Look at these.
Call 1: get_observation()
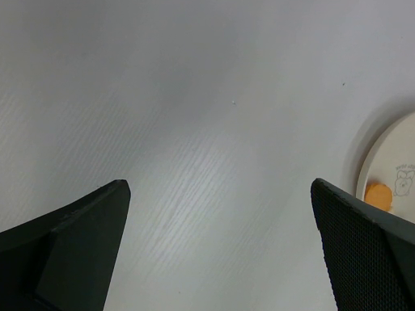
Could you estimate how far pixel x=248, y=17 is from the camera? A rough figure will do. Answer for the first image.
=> about 28 centimetres
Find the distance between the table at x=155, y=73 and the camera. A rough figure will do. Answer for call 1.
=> about 26 centimetres
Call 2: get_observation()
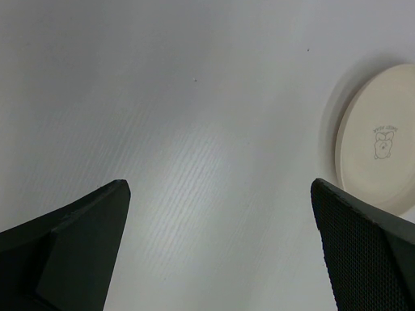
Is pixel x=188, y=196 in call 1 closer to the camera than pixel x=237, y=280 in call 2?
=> yes
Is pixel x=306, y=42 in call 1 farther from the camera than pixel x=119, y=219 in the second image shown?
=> yes
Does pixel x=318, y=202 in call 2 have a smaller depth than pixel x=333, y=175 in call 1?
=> yes
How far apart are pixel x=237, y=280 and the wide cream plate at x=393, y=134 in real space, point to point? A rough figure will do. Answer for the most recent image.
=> about 27 centimetres
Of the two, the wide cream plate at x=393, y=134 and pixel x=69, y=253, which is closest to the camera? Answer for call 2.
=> pixel x=69, y=253
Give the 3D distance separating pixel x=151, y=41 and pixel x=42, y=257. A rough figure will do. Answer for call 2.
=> about 22 centimetres
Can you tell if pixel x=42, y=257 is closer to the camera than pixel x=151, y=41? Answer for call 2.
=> yes
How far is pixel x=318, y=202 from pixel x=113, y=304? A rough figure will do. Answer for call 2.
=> about 25 centimetres
